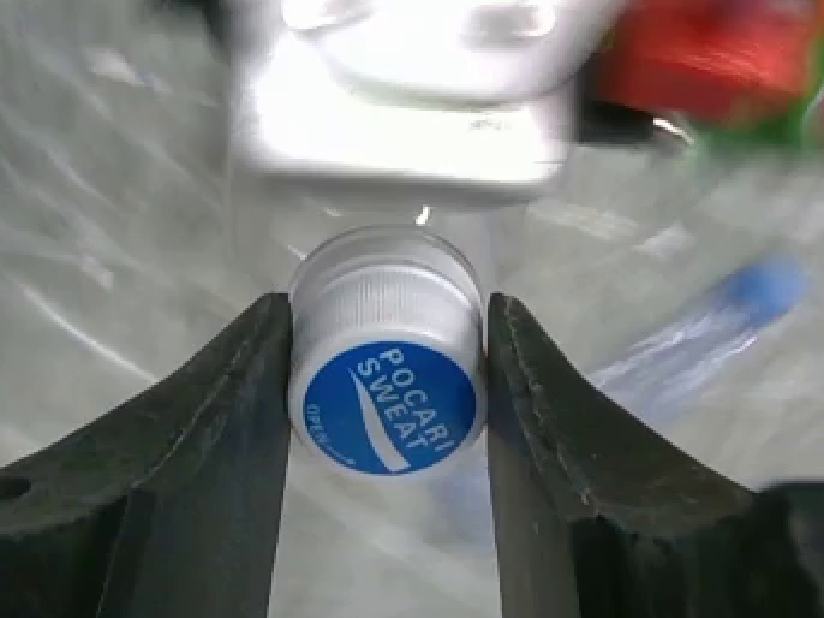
An arm moving in from the image's left side grabs the first object it reaches horizontally. Which is it, the bottle cap at pixel (385, 397) or the blue cap at pixel (769, 284)?
the bottle cap
After a quarter turn clockwise, is the blue cap at pixel (769, 284) below or above the bottle cap at pixel (385, 397)?
below
